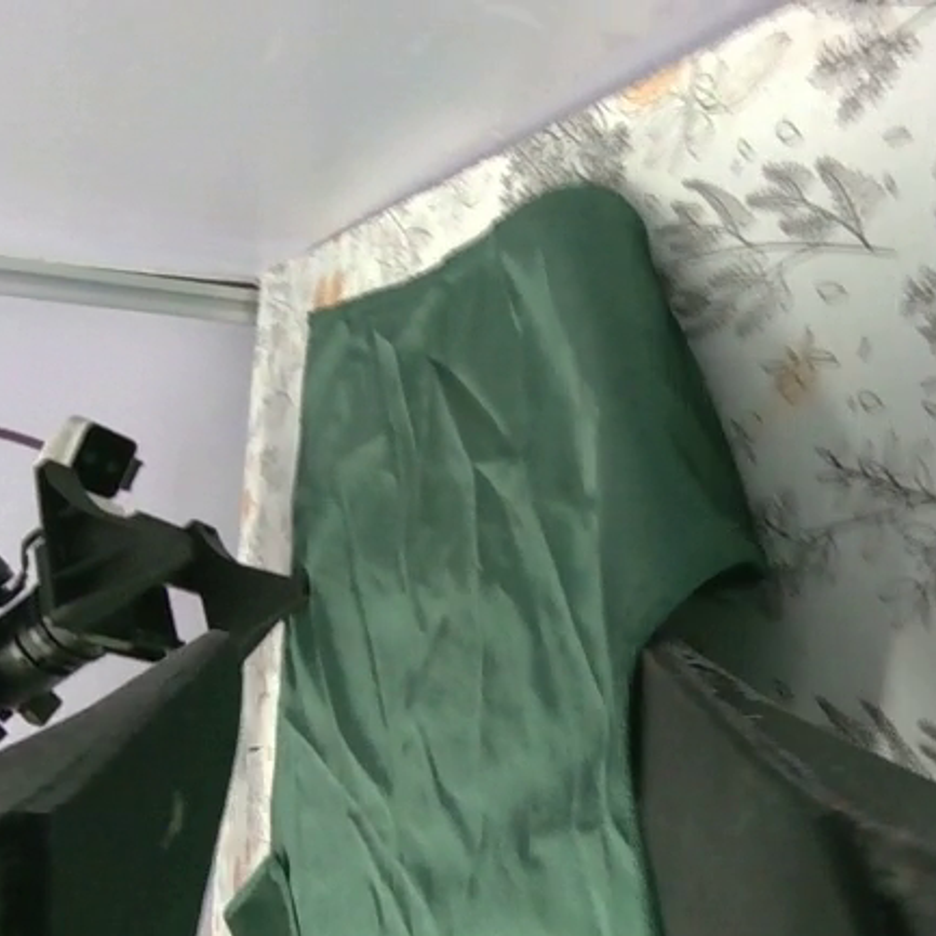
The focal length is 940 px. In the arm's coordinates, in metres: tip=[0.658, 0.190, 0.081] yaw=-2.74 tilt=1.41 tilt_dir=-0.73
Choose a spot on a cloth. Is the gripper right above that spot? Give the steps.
Cloth: at (519, 506)
Where the gripper would land: (786, 657)
Offset right in the picture ≈ -0.100 m
Offset up in the picture ≈ 0.053 m
Picture right, in the arm's axes = (cos(yaw), sin(yaw)) = (cos(-2.74), sin(-2.74)) = (-0.920, -0.391)
Picture up, in the arm's axes = (-sin(yaw), cos(yaw)) = (0.391, -0.920)
Move = offset right × picture right + offset up × picture up = -0.100 × (-0.920, -0.391) + 0.053 × (0.391, -0.920) = (0.113, -0.010) m
Target = tip + move = (0.658, 0.190) + (0.113, -0.010) = (0.771, 0.180) m
Length of the move = √(0.113² + (-0.010)²) = 0.113 m
Lined up (within 0.02 m)? 0.113 ≥ 0.02, so no
